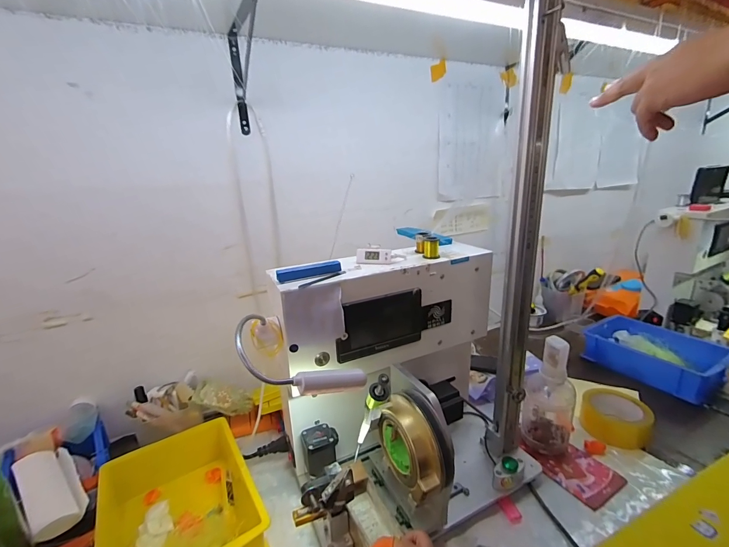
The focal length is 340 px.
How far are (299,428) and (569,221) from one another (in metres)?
0.96

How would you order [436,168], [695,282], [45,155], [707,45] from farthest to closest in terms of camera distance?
[695,282], [436,168], [45,155], [707,45]

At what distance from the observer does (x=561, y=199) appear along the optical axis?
1.01m

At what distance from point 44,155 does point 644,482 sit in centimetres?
108.1

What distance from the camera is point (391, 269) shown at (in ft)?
1.58

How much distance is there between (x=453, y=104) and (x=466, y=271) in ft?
1.55

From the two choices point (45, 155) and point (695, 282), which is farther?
point (695, 282)

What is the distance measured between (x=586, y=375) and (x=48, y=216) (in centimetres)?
110.2

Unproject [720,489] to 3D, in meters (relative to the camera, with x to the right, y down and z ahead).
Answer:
(0.492, 0.298, 0.473)

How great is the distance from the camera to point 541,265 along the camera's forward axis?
1.06 m

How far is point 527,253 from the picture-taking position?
0.47m

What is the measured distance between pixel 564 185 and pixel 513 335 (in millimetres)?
728

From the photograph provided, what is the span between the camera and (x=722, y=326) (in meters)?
0.81

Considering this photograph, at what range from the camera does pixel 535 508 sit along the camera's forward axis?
49.1cm

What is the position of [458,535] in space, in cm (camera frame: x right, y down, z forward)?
(12.6, 35.2, 46.0)

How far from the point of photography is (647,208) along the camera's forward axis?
1.29 metres

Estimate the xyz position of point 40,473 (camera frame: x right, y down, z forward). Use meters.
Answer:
(-0.505, 0.311, 0.535)

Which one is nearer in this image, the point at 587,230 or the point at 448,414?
the point at 448,414

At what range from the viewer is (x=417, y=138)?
791 mm

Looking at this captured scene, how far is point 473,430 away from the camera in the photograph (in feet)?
2.02

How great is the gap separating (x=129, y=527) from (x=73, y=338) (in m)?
0.32

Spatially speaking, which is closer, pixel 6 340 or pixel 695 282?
pixel 6 340

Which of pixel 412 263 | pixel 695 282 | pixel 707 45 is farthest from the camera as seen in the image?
pixel 695 282
